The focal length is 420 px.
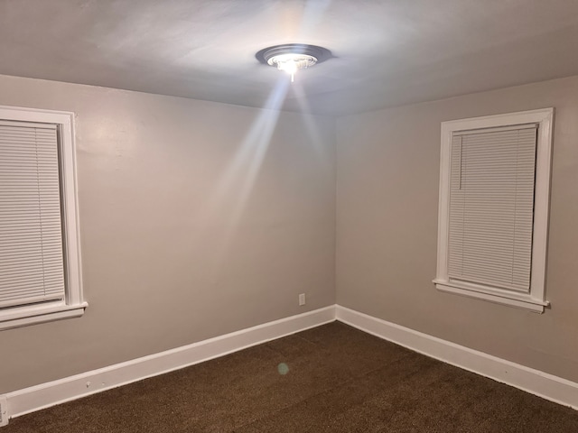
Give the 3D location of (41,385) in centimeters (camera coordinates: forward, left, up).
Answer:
(288, 171, -117)

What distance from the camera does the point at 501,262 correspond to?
3201 mm

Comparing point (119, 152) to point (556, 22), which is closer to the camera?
point (556, 22)

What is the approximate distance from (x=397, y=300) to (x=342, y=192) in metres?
1.25

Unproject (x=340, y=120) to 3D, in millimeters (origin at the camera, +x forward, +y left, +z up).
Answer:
(4398, -547, 1013)

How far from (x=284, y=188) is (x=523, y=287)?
220cm

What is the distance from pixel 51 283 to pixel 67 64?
147 centimetres

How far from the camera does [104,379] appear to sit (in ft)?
10.3

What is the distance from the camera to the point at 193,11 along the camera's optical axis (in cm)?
164

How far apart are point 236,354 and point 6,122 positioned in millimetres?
2519

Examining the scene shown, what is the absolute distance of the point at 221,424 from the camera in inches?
107

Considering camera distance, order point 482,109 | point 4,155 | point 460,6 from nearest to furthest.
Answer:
point 460,6 → point 4,155 → point 482,109

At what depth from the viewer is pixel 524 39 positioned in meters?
1.98

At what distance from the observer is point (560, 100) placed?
284 centimetres

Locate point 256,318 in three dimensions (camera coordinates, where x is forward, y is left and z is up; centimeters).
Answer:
(399, 31, -98)

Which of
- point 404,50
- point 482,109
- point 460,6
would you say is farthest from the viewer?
point 482,109

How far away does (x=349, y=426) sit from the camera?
8.80 ft

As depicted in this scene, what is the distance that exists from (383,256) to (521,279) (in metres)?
1.29

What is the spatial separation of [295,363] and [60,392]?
179cm

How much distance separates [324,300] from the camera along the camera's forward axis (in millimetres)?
4543

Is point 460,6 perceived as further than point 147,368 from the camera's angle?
No

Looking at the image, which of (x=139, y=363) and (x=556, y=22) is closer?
(x=556, y=22)

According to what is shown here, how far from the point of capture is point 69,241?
2.93 meters
